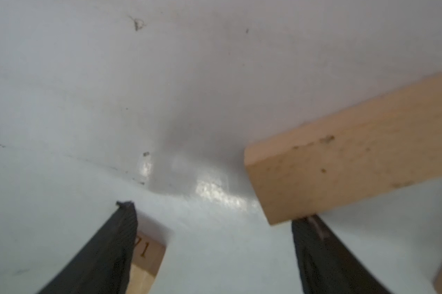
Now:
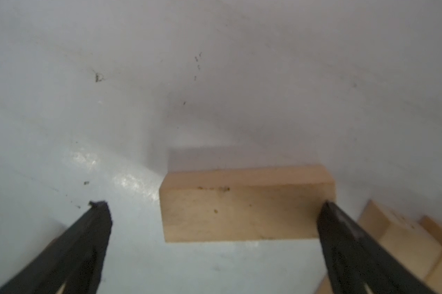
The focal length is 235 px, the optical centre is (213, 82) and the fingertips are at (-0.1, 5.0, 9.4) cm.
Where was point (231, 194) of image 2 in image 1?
[338, 142]
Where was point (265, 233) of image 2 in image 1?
[399, 179]
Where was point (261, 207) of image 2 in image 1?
[384, 146]
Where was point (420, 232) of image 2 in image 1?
out of view
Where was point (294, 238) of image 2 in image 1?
out of view
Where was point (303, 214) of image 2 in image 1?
out of view
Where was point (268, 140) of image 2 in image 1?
[368, 57]
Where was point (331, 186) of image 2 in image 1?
out of view
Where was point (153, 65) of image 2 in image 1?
out of view
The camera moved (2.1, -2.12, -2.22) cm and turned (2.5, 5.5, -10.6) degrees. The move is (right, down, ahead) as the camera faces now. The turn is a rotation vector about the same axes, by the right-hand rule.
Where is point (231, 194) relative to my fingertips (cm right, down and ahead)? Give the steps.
In image 1: (338, 142)
Lens distortion: small
Without the rotation = (338, 142) rotated by (-2.5, -5.5, 10.6) degrees = (299, 170)
Parallax in x = 299 - 231 = 68 px
Pixels from centre = 299 - 213 = 86 px
Depth = (focal length * move right - pixels from centre * move ahead) / parallax = (235 * 2.1 - 86 * (-2.22)) / 68 = (493.5 - (-190.92)) / 68 = 684.42 / 68 = 10.1 cm
Right of the camera: about 0.8 cm
Down from the camera: about 4.5 cm
From the fingertips = (right, down, depth) - fingertips = (0.8, 4.5, 10.1) - (-0.1, 5.0, 9.4) = (0.9, -0.5, 0.7) cm
Between the fingers? maybe
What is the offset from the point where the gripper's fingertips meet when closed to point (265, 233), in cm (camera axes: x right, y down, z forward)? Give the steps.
In image 1: (399, 179)
Lens distortion: small
Without the rotation = (399, 179) rotated by (-2.5, -5.5, 10.6) degrees = (348, 214)
Parallax in x = 348 - 265 = 83 px
Pixels from centre = 348 - 213 = 135 px
Depth = (focal length * move right - pixels from centre * move ahead) / parallax = (235 * 2.1 - 135 * (-2.22)) / 83 = (493.5 - (-299.7)) / 83 = 793.2 / 83 = 9.6 cm
Right of the camera: about 2.1 cm
Down from the camera: about 5.8 cm
From the fingertips = (right, down, depth) - fingertips = (2.1, 5.8, 9.6) - (-0.1, 5.0, 9.4) = (2.2, 0.8, 0.2) cm
Between the fingers? maybe
